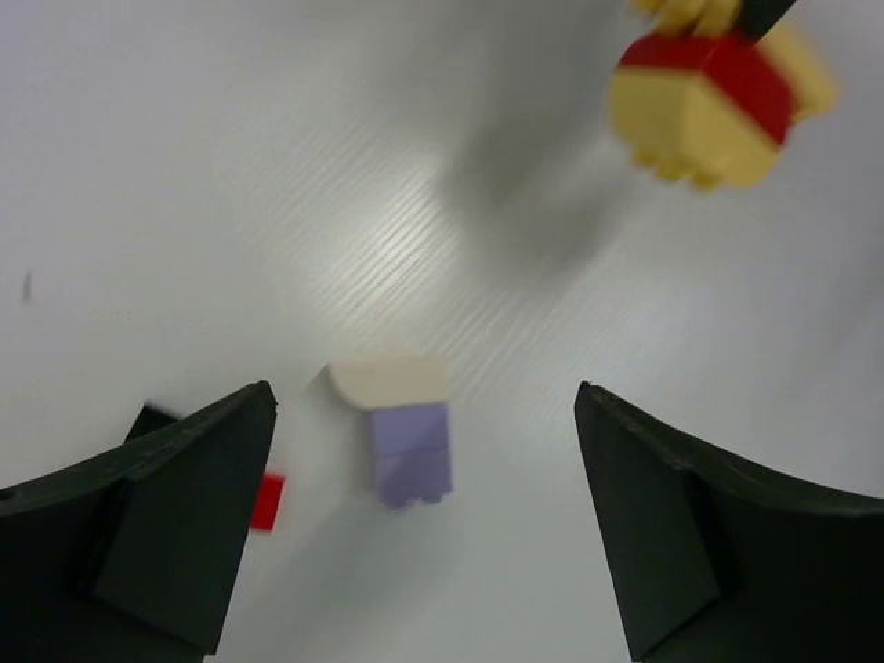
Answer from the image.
Would the fingertips undershoot the level of the lavender brick at x=410, y=459 were the gripper moved 10 millimeters forward along its axis? Answer yes or no. Yes.
Toward the red brick at x=268, y=502: must the lavender brick at x=410, y=459 shift left or right in the frame? Left.
